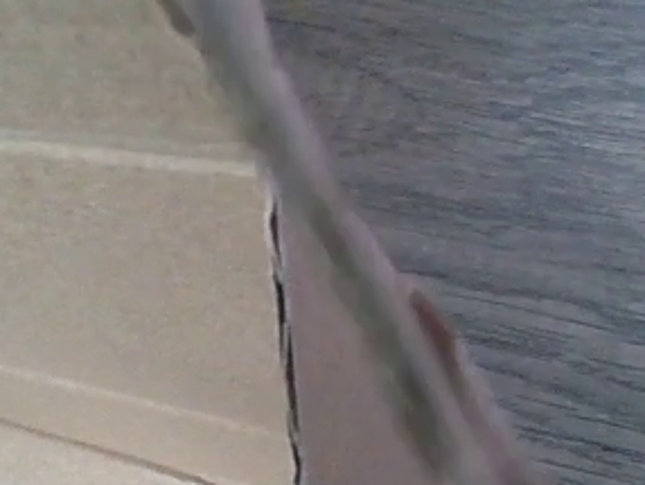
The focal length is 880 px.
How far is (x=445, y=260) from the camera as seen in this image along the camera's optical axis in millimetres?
213

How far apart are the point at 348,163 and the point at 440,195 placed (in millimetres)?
27

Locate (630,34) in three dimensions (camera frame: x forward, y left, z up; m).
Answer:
(0.224, -0.078, 0.052)

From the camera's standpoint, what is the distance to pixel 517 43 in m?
0.233

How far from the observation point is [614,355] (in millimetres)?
192

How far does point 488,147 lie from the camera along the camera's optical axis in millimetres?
222

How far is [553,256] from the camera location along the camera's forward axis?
20.5 cm

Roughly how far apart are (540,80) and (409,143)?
0.037 meters

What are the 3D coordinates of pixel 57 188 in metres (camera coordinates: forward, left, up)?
(0.106, 0.032, 0.006)

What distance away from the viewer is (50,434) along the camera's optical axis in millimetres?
215

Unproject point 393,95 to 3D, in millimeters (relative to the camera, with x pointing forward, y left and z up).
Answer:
(237, -19, 39)

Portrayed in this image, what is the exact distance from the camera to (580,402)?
18.9 centimetres

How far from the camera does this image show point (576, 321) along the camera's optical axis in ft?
0.647

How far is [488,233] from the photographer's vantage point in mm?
213
